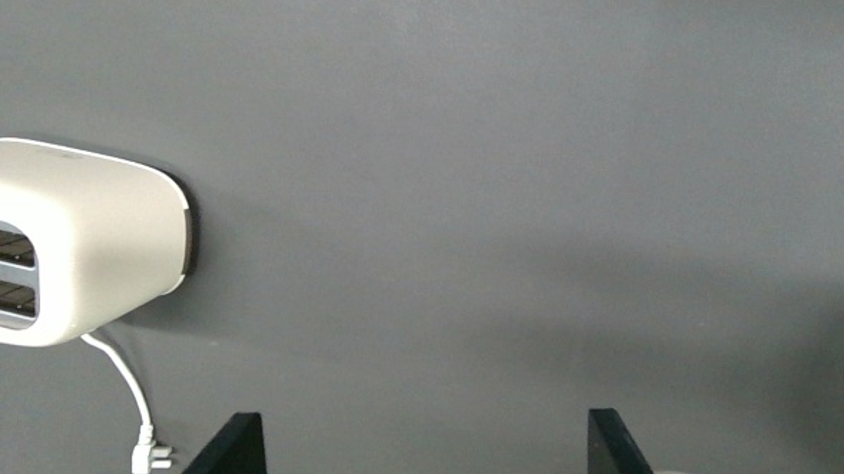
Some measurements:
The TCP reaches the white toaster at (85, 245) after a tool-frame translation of 0.283 m to the left, 0.032 m up and 0.266 m forward.
